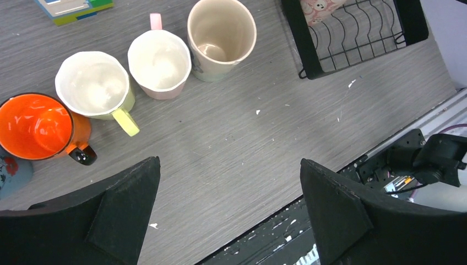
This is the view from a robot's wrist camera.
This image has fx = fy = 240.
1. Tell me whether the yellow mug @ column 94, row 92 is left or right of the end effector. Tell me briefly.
Left.
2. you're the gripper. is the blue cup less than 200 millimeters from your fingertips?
No
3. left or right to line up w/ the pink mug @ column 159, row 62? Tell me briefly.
Should be left.
